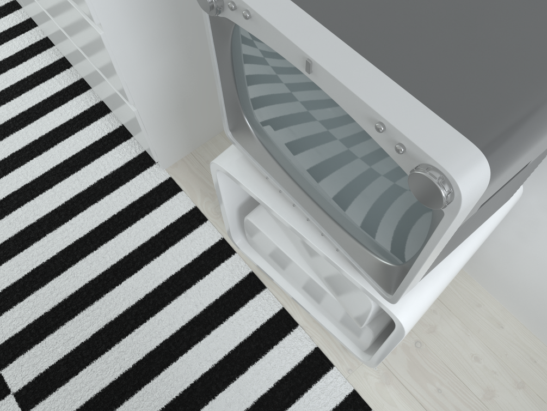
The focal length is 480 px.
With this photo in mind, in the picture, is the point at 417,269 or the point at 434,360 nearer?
the point at 417,269

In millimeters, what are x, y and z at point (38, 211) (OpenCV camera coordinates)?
(-669, 18, 1377)

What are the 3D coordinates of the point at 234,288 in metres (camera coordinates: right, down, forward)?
(-0.10, 0.21, 1.26)

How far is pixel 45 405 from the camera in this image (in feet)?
3.72

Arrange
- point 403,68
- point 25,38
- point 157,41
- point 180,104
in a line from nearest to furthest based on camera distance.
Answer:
1. point 403,68
2. point 157,41
3. point 180,104
4. point 25,38

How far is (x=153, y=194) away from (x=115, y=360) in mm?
464

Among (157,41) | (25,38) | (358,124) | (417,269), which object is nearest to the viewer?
(358,124)

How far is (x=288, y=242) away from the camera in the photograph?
3.36 feet

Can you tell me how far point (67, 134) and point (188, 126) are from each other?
42 cm

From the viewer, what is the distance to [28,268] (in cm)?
130

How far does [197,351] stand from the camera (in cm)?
118

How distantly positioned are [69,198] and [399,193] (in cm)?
112

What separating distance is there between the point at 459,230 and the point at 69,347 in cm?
101

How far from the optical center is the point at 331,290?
37.5 inches

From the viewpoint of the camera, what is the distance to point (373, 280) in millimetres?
723

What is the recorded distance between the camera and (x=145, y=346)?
1.19 metres

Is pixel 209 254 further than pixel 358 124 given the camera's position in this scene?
Yes

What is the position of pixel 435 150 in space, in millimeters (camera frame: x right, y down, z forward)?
(145, -49, 430)

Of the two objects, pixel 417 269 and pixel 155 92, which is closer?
pixel 417 269

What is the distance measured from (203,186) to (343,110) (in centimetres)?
91

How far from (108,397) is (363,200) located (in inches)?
33.9

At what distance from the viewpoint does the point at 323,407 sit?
1117 mm

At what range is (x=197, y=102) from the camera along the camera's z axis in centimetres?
132
